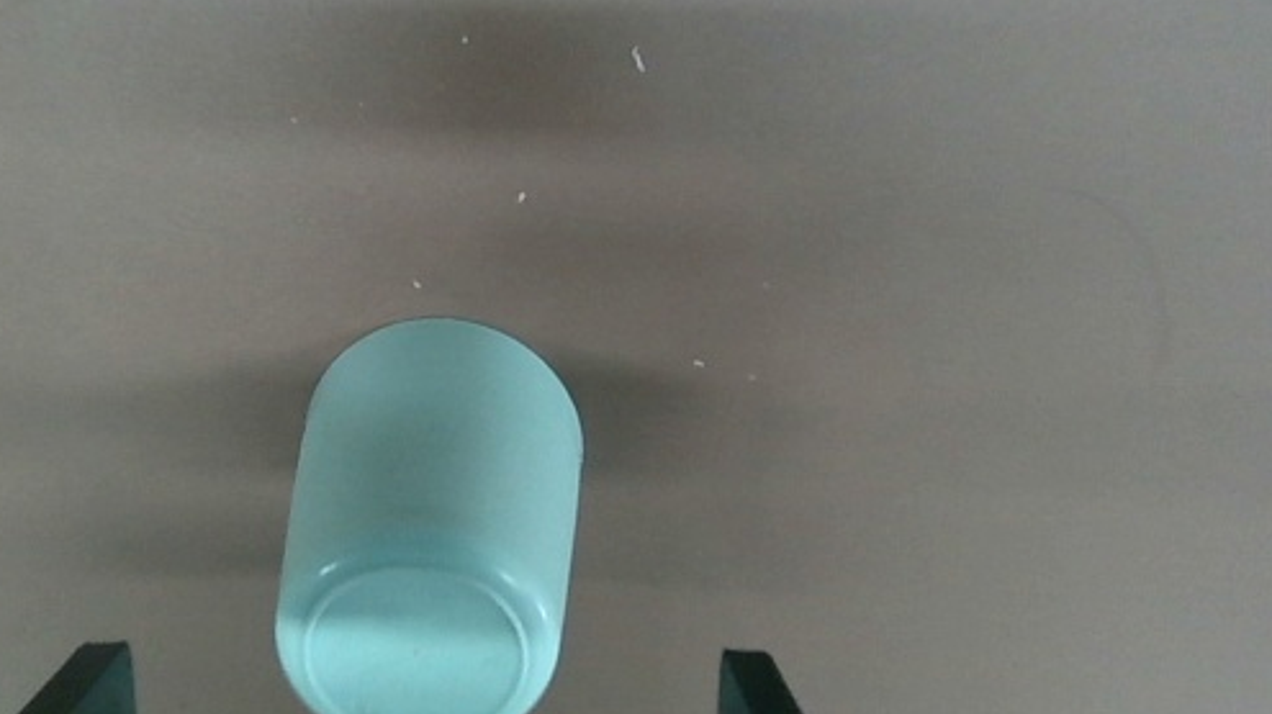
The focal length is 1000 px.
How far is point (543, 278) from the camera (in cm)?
24.9
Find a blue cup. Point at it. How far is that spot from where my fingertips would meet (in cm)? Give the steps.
Where the fingertips would meet: pixel (437, 674), depth ≈ 16.4 cm
Blue cup: pixel (420, 630), depth ≈ 18.7 cm
Forward = object depth − fingertip depth = 18.7 − 16.4 = 2.3 cm
Right of the fingertips ≈ -0.5 cm
Down from the fingertips ≈ 0.0 cm
Distance = √(forward² + right² + down²) = √(2.3² + (-0.5)² + 0.0²) = 2.4 cm
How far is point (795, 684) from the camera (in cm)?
29.7
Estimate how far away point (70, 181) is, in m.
0.240
